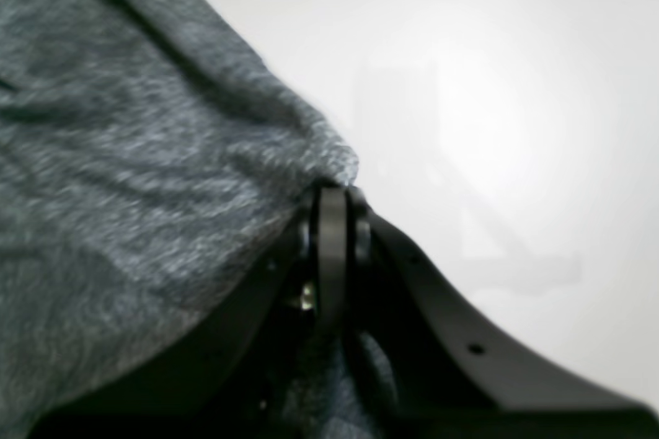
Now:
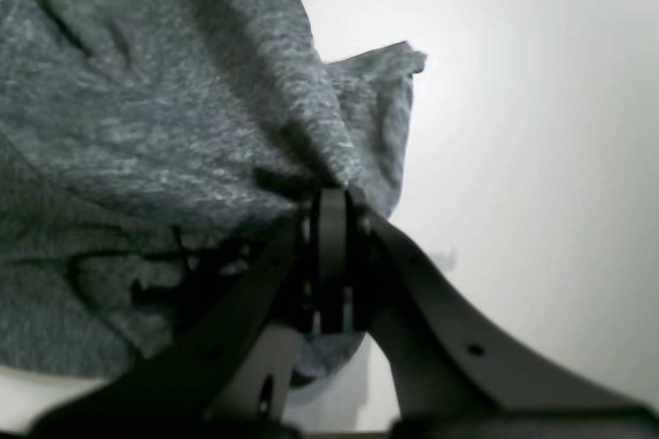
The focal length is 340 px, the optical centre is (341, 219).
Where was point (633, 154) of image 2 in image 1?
out of view
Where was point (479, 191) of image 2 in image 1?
out of view
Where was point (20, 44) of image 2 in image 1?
out of view
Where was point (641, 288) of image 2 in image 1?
out of view
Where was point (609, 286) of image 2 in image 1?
out of view
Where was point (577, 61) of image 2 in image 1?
out of view
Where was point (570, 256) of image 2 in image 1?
out of view
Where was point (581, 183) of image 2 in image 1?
out of view
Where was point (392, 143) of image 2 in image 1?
out of view
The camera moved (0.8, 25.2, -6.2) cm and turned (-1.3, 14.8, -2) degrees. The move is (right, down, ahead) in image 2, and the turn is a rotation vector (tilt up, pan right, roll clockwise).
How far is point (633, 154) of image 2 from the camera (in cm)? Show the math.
In image 1: out of view, so can't triangulate
Depth ≈ 29.6 cm
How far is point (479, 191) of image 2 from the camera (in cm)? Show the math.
In image 1: out of view, so can't triangulate
Depth ≈ 24.2 cm
